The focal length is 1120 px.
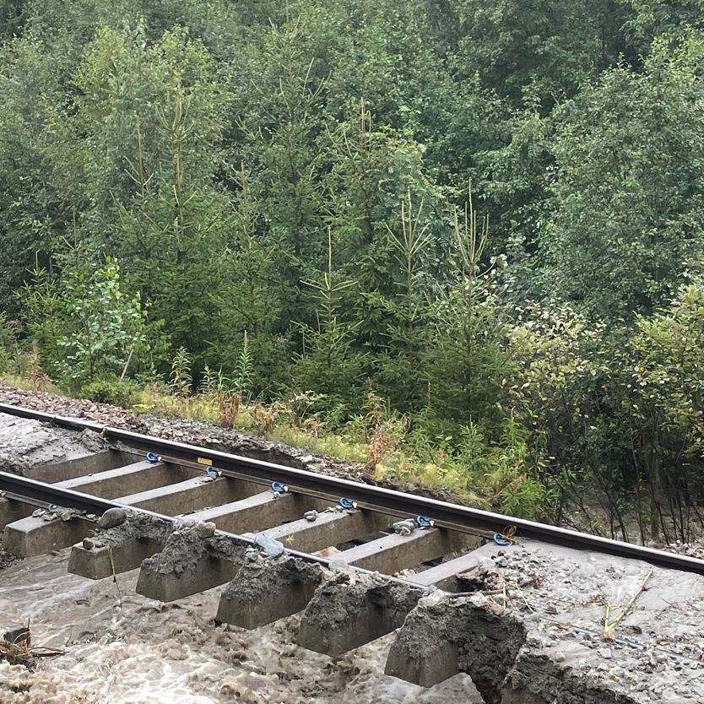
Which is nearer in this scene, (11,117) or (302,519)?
(302,519)

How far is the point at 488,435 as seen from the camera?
44.0 ft

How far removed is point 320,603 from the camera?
567 cm

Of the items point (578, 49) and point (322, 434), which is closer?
point (322, 434)

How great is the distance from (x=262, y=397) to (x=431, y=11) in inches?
979

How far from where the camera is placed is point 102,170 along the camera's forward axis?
74.2 ft

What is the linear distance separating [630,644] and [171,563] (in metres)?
2.56

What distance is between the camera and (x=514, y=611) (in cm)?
540

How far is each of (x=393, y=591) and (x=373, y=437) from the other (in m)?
5.44

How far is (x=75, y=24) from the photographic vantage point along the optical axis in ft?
130

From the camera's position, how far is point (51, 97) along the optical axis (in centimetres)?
3069

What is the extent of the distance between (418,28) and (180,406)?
26518mm

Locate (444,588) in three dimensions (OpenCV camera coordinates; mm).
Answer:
(482, 1241, 5859)

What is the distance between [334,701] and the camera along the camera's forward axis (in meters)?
5.57

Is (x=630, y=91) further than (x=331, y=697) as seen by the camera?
Yes

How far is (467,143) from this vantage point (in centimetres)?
3179

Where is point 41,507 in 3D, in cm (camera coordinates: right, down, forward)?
(-203, 102, 723)

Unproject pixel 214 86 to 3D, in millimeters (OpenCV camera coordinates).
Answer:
(-3500, -6747, 28479)

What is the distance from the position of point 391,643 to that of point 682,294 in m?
9.61

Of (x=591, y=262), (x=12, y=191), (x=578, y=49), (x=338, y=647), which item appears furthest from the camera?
(x=578, y=49)

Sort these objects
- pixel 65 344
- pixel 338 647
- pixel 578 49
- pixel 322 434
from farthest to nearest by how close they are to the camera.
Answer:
pixel 578 49 > pixel 65 344 > pixel 322 434 > pixel 338 647

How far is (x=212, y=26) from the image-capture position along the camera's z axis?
122ft

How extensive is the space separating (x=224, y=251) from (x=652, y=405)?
26.2ft
